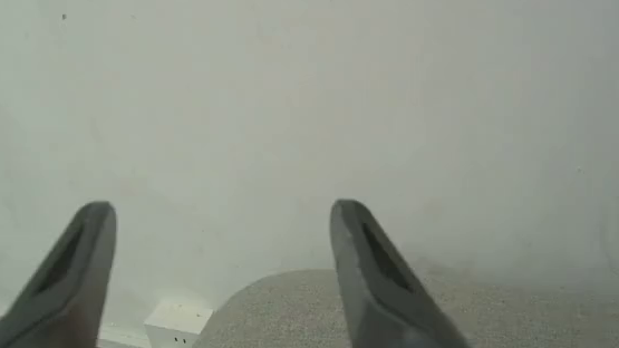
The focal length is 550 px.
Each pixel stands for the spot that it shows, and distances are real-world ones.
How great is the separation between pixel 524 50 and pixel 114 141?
44.7 centimetres

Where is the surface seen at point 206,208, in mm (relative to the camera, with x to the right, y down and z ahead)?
(-124, 41, 654)

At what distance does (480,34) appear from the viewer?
434 millimetres

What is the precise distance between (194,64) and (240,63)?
5.0cm

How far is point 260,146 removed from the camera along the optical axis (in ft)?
1.877

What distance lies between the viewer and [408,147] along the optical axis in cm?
51.9

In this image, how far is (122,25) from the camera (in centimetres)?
52.8

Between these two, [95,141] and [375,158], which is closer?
[375,158]

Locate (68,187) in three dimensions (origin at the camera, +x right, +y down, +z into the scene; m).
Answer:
(-0.325, 0.020, 0.711)

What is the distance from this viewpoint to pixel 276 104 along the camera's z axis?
0.532 metres

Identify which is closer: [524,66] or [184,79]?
[524,66]

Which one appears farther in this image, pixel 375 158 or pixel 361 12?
pixel 375 158

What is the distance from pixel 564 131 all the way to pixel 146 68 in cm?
39.2

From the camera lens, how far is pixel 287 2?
46.5 centimetres

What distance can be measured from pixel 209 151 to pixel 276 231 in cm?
12.4

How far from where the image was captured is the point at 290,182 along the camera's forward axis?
0.590 meters

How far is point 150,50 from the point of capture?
0.537 m

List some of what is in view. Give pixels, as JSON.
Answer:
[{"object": "white socket", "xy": [177, 324]}]
